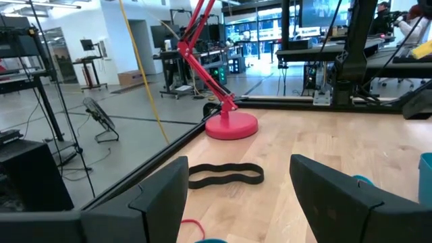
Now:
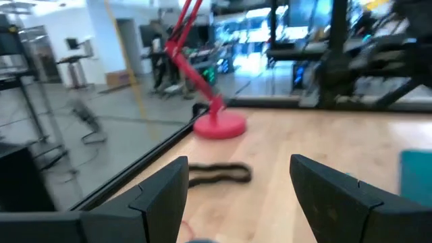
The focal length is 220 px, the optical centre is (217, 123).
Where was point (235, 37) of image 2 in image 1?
[245, 37]
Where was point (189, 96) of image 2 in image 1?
[199, 96]
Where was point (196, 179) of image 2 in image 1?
[207, 179]
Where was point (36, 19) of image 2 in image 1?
[52, 22]
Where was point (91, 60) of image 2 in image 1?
[104, 60]
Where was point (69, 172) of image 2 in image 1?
[83, 170]
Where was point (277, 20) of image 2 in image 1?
[289, 21]
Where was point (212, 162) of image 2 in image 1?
[223, 162]
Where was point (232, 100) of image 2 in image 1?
[243, 100]
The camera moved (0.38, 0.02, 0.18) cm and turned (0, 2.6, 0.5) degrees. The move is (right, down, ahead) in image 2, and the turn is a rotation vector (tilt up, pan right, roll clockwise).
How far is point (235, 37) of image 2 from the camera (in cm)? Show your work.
In image 1: (245, 37)
Lens distortion: small
Without the rotation = (245, 37) rotated by (0, -2.6, -0.5) degrees = (234, 37)
Disparity in x = 234 - 235 = -1 px, too small to triangulate
Depth ≈ 453.7 cm
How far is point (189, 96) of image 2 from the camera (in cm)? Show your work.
In image 1: (199, 96)
Lens distortion: small
Without the rotation = (199, 96) rotated by (0, -2.6, -0.5) degrees = (189, 96)
Disparity in x = 189 - 189 = 0 px, too small to triangulate
Depth ≈ 442.9 cm
